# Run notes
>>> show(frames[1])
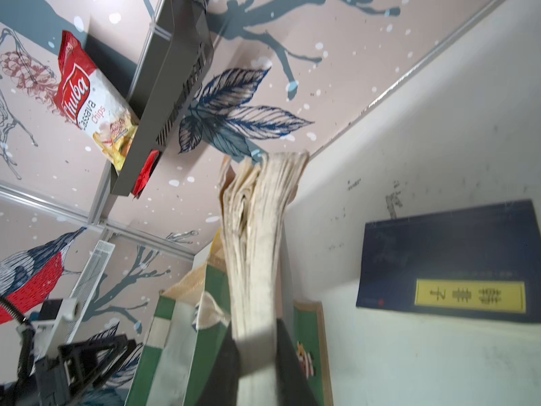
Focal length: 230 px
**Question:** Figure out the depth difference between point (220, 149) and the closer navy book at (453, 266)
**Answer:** 14.1in.

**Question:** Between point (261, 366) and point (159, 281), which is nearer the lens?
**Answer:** Point (261, 366).

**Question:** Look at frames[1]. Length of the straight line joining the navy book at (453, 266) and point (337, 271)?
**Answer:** 6.6in.

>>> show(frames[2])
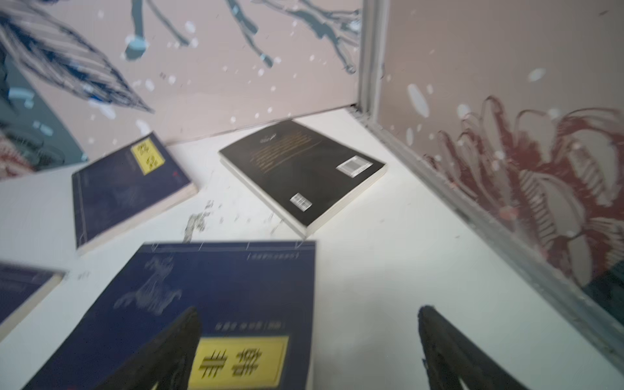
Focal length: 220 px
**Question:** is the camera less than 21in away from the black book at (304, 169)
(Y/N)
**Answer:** Y.

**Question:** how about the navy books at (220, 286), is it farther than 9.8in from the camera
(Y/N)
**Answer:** N.

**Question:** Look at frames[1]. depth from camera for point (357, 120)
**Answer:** 21.0in.

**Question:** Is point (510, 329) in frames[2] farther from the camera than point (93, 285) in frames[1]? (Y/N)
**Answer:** N.

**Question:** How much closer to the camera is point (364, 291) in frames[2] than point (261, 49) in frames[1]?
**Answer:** 10.7in.

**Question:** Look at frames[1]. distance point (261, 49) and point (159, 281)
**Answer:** 34.0in.

